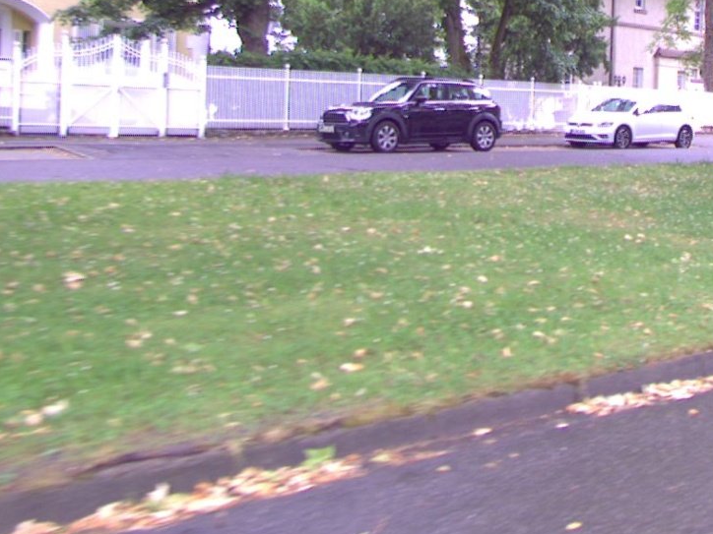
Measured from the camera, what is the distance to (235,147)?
19.7 metres

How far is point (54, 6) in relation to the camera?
30703 millimetres

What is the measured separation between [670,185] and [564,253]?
200 inches

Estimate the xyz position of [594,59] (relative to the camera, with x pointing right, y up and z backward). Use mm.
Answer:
(9228, 7764, -36985)

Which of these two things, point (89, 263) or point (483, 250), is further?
point (483, 250)

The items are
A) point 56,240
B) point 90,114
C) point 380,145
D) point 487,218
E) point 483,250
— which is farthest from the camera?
point 90,114

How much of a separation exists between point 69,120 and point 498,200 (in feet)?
44.7

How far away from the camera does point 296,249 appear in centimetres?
800

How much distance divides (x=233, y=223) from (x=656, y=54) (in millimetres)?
38137

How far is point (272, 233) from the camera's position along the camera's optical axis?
329 inches

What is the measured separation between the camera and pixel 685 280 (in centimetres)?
766

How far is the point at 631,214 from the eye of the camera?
414 inches

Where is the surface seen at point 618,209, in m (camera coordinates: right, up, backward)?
(2.95, 0.59, -10.77)

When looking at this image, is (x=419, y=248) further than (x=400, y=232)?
No

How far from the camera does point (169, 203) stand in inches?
377

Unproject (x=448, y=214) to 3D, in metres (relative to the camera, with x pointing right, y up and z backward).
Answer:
(0.93, 0.50, -10.03)

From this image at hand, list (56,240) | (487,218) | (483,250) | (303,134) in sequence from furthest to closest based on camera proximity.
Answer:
(303,134) → (487,218) → (483,250) → (56,240)

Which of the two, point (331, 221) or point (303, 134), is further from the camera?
point (303, 134)

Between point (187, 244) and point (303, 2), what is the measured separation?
1274 inches

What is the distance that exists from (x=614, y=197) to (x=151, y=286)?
6.60 metres

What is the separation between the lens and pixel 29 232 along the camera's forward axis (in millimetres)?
7992

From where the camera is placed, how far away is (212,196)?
33.1 feet

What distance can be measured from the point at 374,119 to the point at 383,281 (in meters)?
13.1
